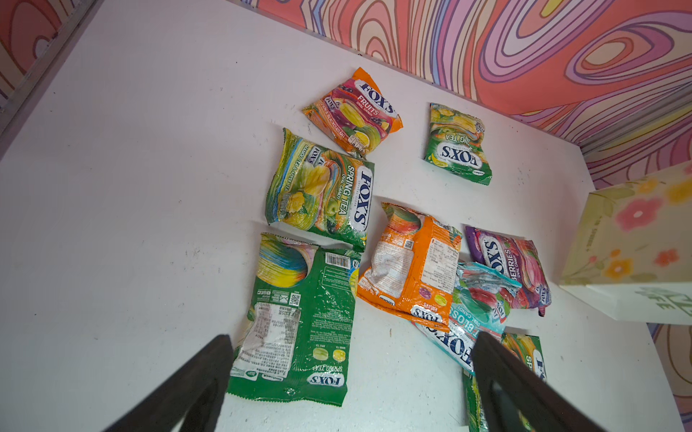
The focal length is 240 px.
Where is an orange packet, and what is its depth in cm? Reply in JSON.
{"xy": [407, 284], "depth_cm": 32.0}
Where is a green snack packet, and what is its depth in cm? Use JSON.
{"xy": [320, 189], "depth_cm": 32.5}
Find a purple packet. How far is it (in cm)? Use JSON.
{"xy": [510, 255], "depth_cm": 41.4}
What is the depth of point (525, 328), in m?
0.416
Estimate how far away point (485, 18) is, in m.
0.476
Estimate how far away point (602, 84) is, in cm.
58.6
